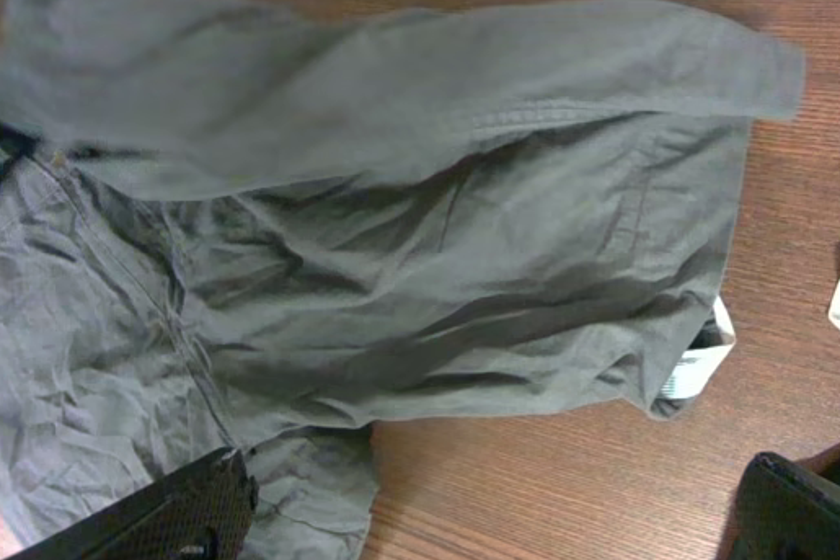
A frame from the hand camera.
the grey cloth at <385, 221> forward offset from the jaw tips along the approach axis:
224 millimeters.
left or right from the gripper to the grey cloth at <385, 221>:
Left.
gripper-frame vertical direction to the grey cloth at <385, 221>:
Down.
